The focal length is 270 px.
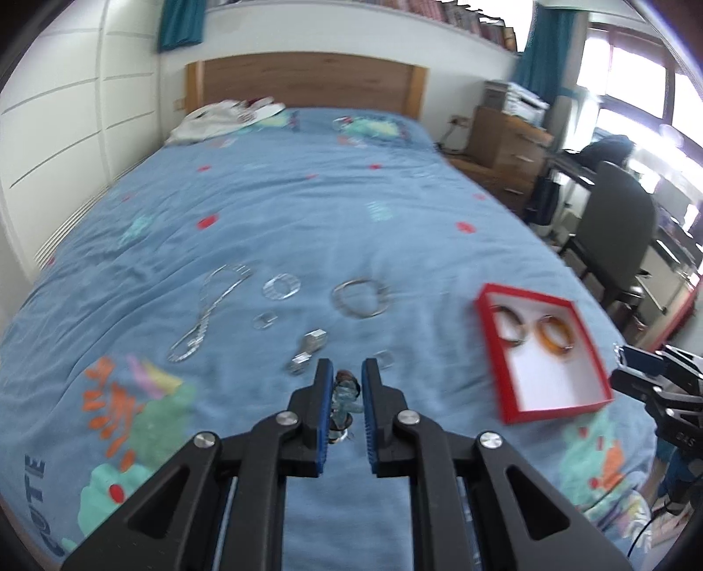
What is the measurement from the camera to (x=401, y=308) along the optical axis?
1.146 feet

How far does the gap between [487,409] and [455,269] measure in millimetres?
248

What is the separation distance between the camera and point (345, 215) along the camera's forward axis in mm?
513

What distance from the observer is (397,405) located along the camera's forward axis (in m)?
0.09

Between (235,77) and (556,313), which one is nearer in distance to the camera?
(556,313)

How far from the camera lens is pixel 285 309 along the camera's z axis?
32.9 cm

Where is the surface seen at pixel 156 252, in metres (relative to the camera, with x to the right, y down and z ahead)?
(-0.329, -0.074, 0.374)

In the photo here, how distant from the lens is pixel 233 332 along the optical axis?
0.968ft

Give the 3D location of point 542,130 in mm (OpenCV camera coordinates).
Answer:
(1355, -1156, 1245)

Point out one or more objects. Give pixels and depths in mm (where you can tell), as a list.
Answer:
- large bangle (361, 299)
- watch (308, 347): 298 mm
- red box (492, 347): 306 mm
- silver necklace (204, 323)
- wooden dresser (505, 145): 1351 mm
- bed (308, 207): 522 mm

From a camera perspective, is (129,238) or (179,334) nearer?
(179,334)

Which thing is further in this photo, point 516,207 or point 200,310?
point 516,207

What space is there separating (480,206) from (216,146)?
1002mm

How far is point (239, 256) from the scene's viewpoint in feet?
1.27

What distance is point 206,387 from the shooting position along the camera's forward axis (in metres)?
0.24

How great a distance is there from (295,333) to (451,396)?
0.19 metres

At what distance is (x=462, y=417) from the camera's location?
0.814ft

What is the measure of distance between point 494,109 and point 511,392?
6.309 feet
